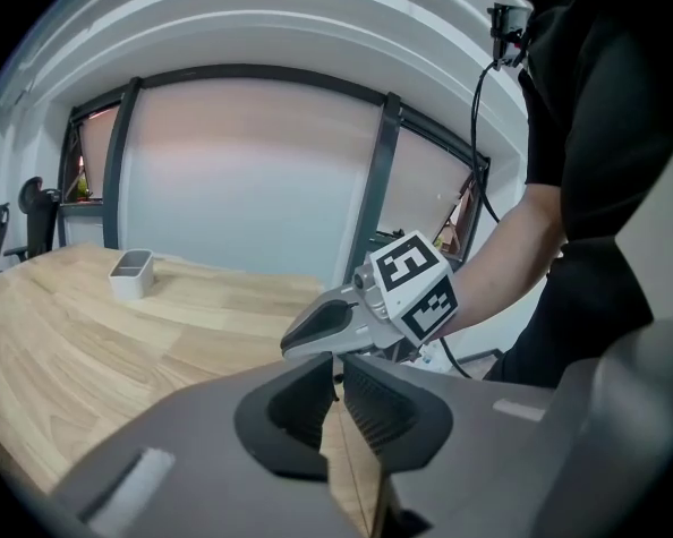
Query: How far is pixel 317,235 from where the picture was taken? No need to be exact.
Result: around 39 in
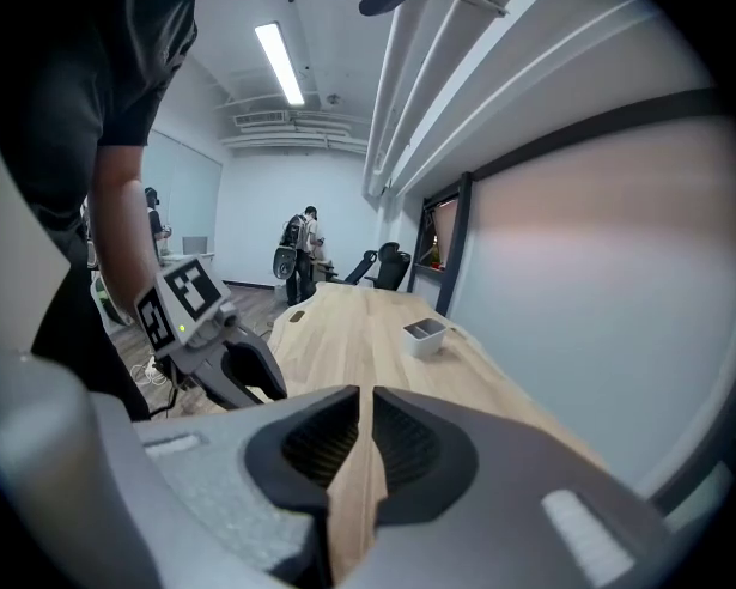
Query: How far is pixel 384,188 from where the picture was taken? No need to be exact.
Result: around 103 in
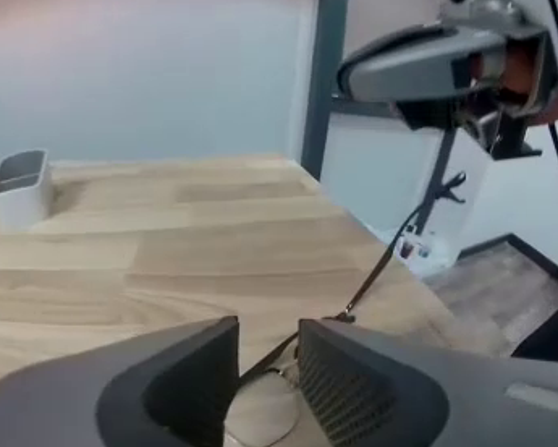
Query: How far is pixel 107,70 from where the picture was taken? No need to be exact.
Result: around 27 in
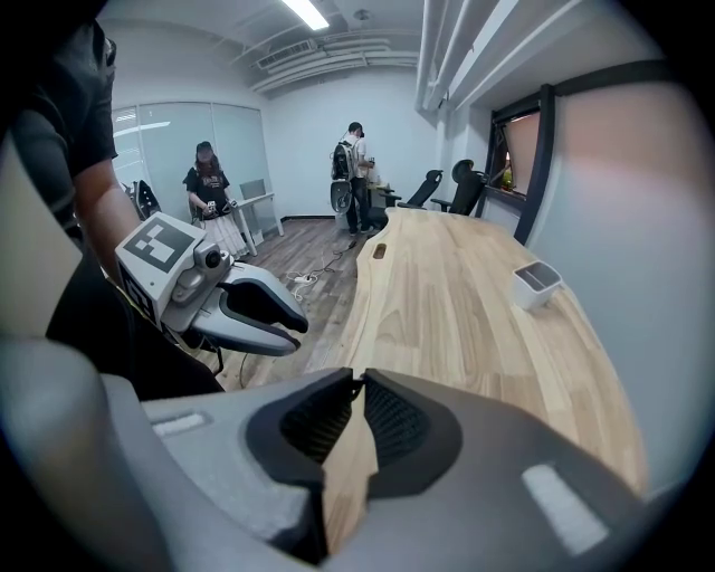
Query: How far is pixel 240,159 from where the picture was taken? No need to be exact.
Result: around 82 in
